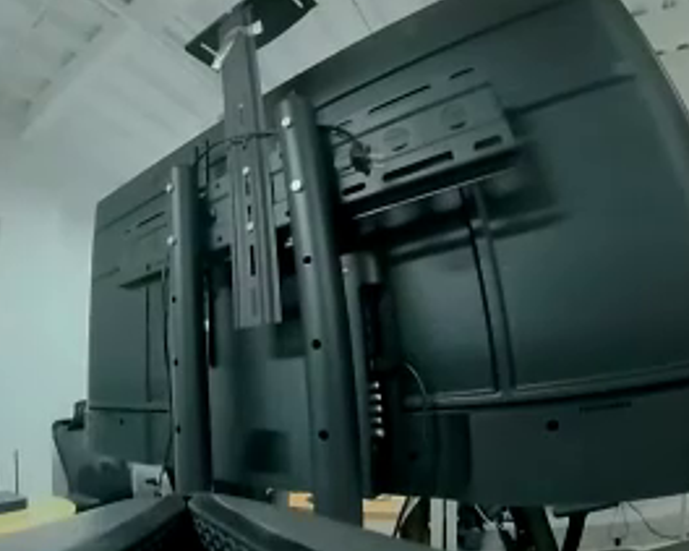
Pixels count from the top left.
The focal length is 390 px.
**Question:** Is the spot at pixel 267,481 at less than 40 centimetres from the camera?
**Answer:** Nope

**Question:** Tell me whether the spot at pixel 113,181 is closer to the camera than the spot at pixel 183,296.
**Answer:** Nope

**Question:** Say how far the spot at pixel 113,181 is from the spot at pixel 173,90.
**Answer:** Approx. 97.5 centimetres

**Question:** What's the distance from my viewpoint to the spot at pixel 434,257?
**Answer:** Approx. 50.4 centimetres

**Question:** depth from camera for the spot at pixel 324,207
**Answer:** Approx. 44.2 centimetres

